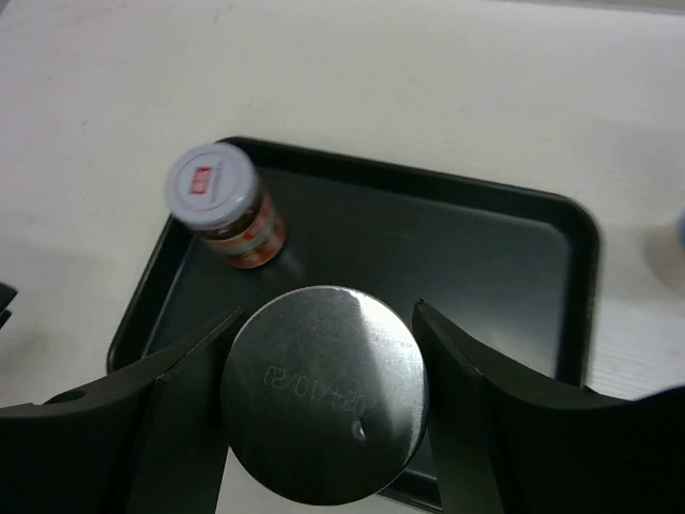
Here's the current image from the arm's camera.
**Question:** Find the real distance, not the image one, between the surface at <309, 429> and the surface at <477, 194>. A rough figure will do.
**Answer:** 286 mm.

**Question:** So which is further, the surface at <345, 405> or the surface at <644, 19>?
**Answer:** The surface at <644, 19>.

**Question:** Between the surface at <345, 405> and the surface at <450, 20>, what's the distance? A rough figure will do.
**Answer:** 449 mm.

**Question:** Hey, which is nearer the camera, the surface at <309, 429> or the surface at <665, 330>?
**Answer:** The surface at <309, 429>.

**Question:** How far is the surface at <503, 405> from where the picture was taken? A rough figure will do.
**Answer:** 67 mm.

